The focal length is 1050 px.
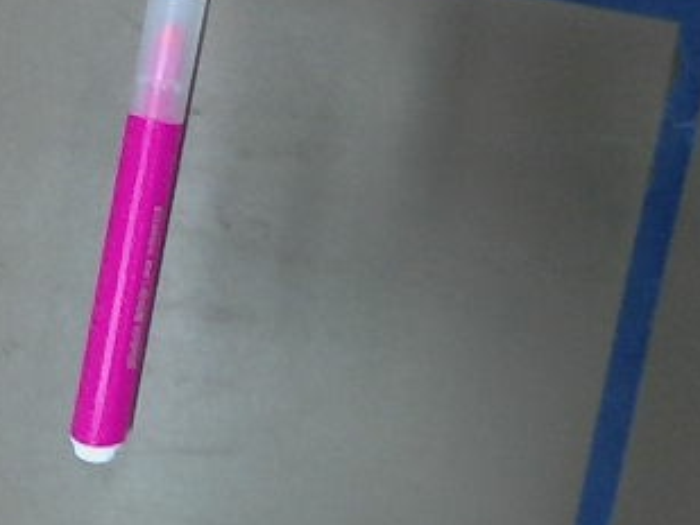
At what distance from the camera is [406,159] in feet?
0.96

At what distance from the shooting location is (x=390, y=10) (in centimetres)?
28.6

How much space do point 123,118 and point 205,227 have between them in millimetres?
38

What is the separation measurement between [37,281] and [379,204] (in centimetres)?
10.0

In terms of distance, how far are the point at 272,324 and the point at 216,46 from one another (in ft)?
0.26

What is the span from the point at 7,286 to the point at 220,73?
0.09m

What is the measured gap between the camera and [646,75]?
0.29 m

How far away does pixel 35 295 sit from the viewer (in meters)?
0.30

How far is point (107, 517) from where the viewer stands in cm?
31.0

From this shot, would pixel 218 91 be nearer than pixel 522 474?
Yes

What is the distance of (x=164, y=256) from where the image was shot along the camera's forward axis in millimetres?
297

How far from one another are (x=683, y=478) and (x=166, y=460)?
5.93 inches

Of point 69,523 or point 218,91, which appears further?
point 69,523

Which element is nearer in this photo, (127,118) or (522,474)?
(127,118)

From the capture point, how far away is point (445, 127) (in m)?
0.29

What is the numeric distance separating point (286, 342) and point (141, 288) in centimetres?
4.4

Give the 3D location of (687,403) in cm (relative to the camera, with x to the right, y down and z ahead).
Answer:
(9.7, 4.1, 30.7)

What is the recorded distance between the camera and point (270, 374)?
0.996 feet

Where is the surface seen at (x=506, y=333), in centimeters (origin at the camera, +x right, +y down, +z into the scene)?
(4.5, 2.0, 30.3)

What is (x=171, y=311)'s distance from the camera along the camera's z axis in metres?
0.30

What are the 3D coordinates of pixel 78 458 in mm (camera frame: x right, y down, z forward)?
(-79, 57, 307)
